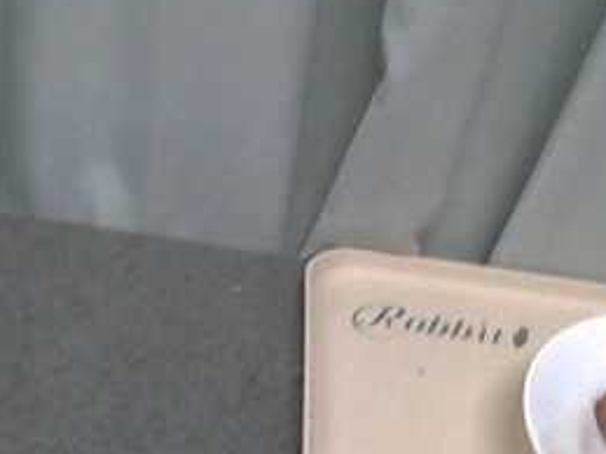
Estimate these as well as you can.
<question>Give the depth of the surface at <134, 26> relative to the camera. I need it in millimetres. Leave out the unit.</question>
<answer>510</answer>
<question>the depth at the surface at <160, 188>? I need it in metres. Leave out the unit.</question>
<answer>0.557</answer>
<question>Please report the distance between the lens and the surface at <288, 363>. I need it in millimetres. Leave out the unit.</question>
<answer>490</answer>
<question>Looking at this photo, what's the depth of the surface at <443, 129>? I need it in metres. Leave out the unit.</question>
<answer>0.514</answer>
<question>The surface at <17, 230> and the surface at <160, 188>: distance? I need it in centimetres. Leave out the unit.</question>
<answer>9.2</answer>
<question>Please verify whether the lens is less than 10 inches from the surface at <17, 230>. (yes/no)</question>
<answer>no</answer>
